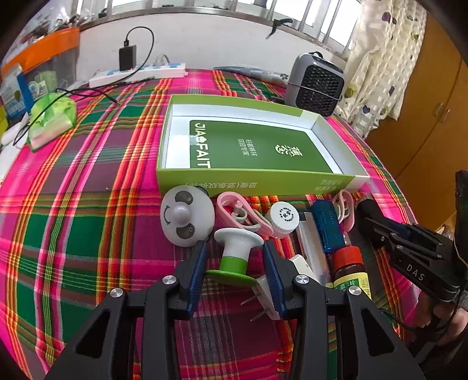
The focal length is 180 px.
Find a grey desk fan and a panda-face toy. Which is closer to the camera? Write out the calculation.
Grey desk fan: at (316, 85), depth ≈ 25.9 cm
Panda-face toy: at (187, 216), depth ≈ 11.9 cm
Comparison: 11.9 < 25.9
Answer: panda-face toy
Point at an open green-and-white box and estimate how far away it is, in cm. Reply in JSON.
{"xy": [257, 178], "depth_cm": 14.4}
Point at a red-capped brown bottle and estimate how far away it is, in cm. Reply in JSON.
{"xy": [351, 269], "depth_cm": 10.9}
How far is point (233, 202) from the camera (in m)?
0.14
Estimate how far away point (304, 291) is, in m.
0.07
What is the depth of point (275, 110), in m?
0.24
